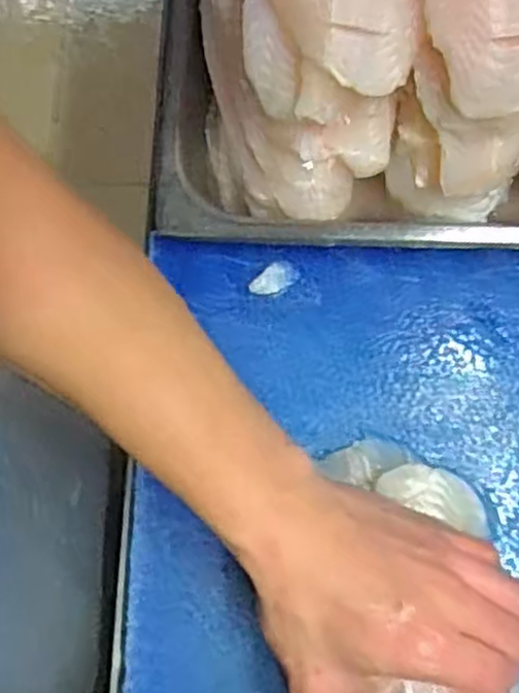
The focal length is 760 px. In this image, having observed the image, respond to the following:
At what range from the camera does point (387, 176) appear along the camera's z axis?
17.87 inches

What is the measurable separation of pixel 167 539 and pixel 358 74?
27.1cm

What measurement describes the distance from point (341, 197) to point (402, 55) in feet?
0.332

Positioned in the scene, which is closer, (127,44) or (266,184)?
(266,184)

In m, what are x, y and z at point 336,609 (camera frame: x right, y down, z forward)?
(0.034, 0.114, 0.344)

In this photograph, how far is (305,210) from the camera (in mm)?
454

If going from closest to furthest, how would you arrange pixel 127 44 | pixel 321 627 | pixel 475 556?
pixel 321 627 → pixel 475 556 → pixel 127 44

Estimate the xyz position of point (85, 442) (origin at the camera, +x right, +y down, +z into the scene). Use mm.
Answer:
(-111, 60, 507)

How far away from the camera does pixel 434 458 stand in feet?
1.431

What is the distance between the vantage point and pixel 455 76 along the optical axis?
0.364 meters

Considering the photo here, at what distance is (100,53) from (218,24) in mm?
1121

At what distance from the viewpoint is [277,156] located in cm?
43.1

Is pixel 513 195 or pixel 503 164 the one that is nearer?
pixel 503 164

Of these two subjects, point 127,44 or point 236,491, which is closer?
point 236,491

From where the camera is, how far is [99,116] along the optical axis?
1.550 meters

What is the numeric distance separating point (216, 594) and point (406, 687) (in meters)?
0.110

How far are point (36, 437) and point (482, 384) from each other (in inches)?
10.33

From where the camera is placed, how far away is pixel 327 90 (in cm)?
38.4

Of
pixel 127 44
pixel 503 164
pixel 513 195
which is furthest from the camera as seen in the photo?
pixel 127 44

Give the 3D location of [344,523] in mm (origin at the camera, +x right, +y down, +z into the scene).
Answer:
(40, 80, 354)

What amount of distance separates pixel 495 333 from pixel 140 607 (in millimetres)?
254

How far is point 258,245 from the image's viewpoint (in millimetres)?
453

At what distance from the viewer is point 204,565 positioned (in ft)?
1.419
